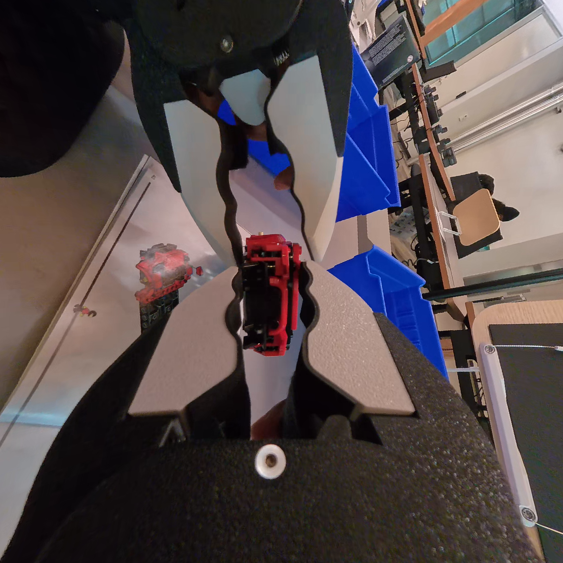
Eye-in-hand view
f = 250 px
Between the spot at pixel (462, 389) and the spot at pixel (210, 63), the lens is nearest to the spot at pixel (210, 63).
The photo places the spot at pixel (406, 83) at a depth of 2.42 metres.
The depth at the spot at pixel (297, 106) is 0.12 metres.
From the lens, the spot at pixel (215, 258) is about 0.23 metres away.
